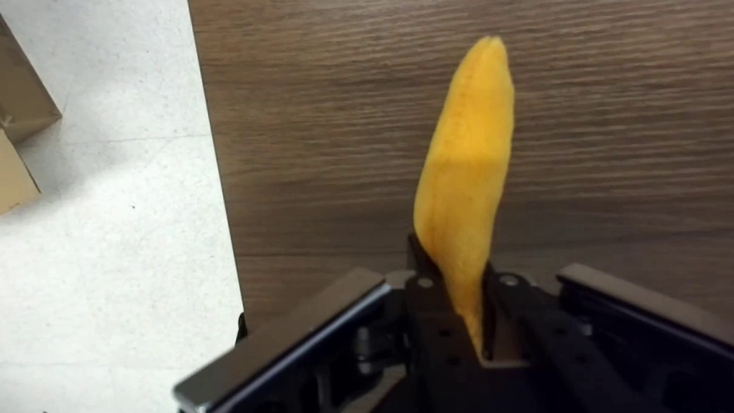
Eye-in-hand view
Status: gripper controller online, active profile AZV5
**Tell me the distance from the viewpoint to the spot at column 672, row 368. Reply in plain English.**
The depth is 9.9 cm.

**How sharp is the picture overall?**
Slightly soft and blurry

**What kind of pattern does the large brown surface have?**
It has a streaky wood-grain pattern running mostly from side to side.

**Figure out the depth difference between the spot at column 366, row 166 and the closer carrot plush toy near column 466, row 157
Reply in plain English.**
8.6 cm, approximately.

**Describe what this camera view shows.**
A black gripper with metal side pieces holds a long, soft-looking yellow-orange object that tapers to a rounded tip. Below it is a brown wood-grain surface, with a pale speckled floor to the left. Part of something made of brown cardboard shows at the left edge.

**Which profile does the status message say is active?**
AZV5

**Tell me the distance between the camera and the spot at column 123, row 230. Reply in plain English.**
Around 108.9 cm.

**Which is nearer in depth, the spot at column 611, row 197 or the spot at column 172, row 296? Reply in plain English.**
The spot at column 611, row 197 is the nearer one.

